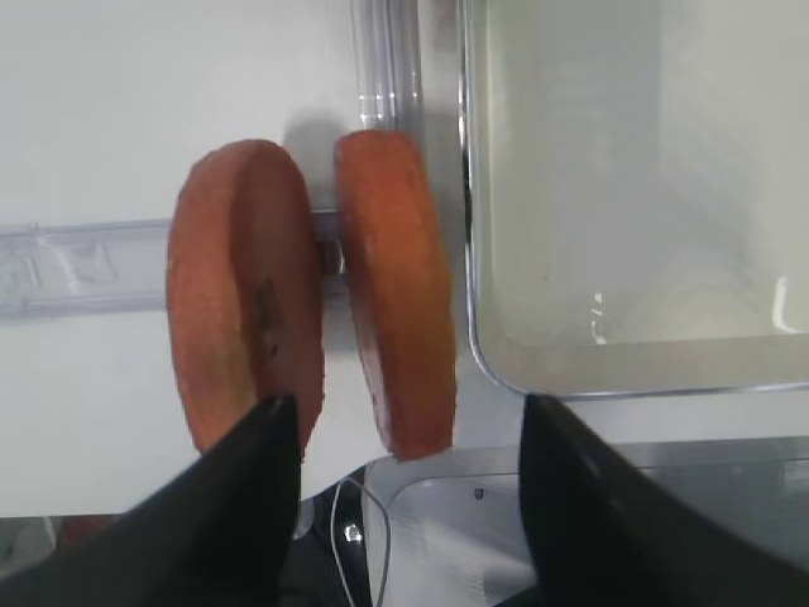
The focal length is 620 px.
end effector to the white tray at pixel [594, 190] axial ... 11.7 cm
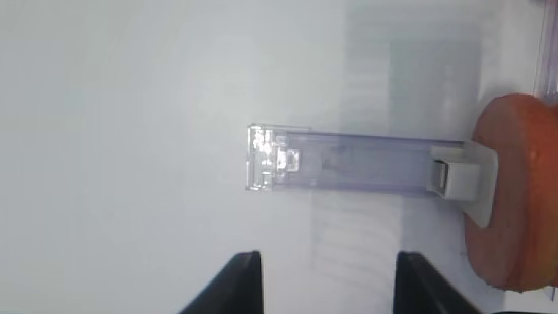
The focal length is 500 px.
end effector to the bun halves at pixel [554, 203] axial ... 7.2 cm
